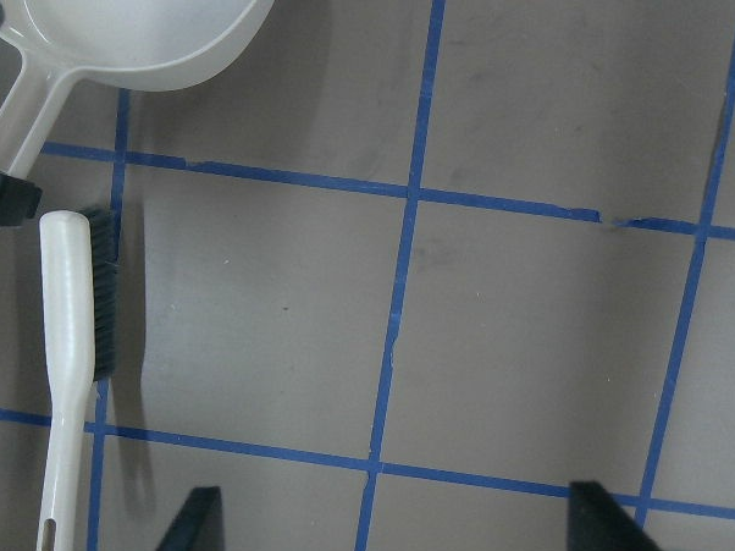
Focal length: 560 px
Q1. What left-right and up-down translation of the end effector aligns it with the brush handle at [65, 235], leaving depth alone?
[a] left by 22.7 cm, then up by 7.7 cm
[b] right by 22.7 cm, then down by 7.7 cm
[c] right by 22.7 cm, then up by 7.7 cm
[d] left by 22.7 cm, then down by 7.7 cm
A1. a

Q2. The dustpan handle at [14, 141]: lateral and vertical shift needed to align the TCP?
[a] left by 22.5 cm, then up by 13.6 cm
[b] right by 22.5 cm, then down by 13.6 cm
[c] left by 22.5 cm, then down by 13.6 cm
[d] right by 22.5 cm, then up by 13.6 cm
A2. a

Q3. tcp to the brush handle at [65, 235] along the approach axis, how far
[a] 52.3 cm
[b] 27.0 cm
A3. b

Q4. How far is it, along the gripper's heading, from the fingertips to the dustpan handle at [14, 141]?
[a] 56.2 cm
[b] 12.6 cm
[c] 34.1 cm
[d] 20.7 cm
A4. d

